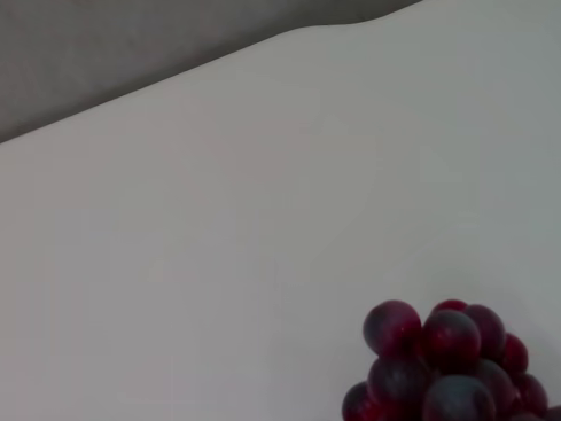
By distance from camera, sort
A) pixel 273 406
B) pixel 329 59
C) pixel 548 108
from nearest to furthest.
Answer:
pixel 273 406 < pixel 548 108 < pixel 329 59

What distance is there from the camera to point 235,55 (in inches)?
15.90

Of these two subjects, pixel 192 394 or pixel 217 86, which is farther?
pixel 217 86

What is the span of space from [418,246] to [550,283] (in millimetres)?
53

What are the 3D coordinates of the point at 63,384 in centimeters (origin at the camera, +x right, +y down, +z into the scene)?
(-8.7, 7.1, 29.0)

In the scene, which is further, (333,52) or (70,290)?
(333,52)

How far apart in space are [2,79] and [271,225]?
182 mm

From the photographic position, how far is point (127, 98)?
40.4cm

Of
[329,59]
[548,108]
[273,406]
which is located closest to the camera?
[273,406]

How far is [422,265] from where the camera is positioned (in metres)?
0.281

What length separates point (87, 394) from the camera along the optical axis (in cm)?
28.4

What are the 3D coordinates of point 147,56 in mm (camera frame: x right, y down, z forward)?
(-77, -89, 405)

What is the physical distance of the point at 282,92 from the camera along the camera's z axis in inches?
14.67

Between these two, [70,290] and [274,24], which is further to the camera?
[274,24]

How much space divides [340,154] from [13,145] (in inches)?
7.57

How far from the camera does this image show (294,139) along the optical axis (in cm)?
34.8

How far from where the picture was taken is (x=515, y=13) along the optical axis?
0.367 m

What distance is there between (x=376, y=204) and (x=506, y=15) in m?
0.140

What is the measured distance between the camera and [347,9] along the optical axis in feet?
1.395

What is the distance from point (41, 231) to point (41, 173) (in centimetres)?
4.2

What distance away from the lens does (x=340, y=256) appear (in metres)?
0.294

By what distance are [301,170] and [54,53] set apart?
15.7 cm

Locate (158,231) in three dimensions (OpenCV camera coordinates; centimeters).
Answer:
(-5.7, 1.0, 33.2)
